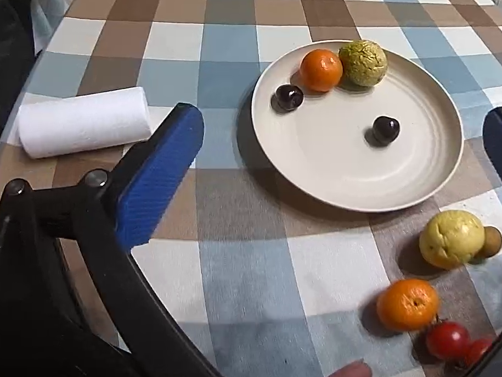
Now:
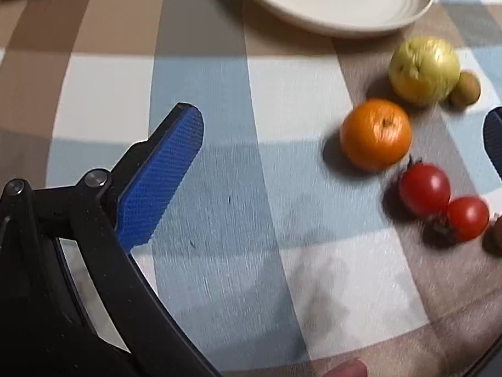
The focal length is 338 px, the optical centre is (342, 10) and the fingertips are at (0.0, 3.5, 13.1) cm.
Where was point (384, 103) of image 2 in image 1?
[415, 282]
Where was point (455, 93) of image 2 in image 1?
[479, 250]
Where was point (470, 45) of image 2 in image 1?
[494, 185]
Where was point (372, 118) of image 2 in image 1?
[405, 300]
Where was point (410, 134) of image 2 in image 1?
[437, 300]
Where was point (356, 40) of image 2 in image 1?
[389, 211]
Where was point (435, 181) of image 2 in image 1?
[457, 335]
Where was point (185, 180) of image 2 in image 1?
[246, 344]
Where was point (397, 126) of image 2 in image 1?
[426, 301]
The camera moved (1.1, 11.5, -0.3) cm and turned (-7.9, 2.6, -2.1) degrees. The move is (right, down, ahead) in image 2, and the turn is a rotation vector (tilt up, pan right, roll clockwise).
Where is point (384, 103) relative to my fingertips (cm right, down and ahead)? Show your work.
In image 1: (415, 282)
Lens distortion: too large to triangulate
Estimated depth: about 21.2 cm
Right of the camera: about 2.7 cm
Down from the camera: about 6.0 cm
From the fingertips = (right, down, depth) - fingertips = (2.7, 6.0, 21.2) - (0.0, 3.5, 13.1) = (2.7, 2.5, 8.1) cm
Would closing now pinch that exact spot? no
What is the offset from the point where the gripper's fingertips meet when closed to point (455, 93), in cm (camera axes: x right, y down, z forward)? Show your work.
In image 1: (479, 250)
Lens distortion: too large to triangulate
Estimated depth: about 26.0 cm
Right of the camera: about 9.2 cm
Down from the camera: about 6.8 cm
From the fingertips = (right, down, depth) - fingertips = (9.2, 6.8, 26.0) - (0.0, 3.5, 13.1) = (9.2, 3.3, 12.9) cm
Would closing now pinch that exact spot? no
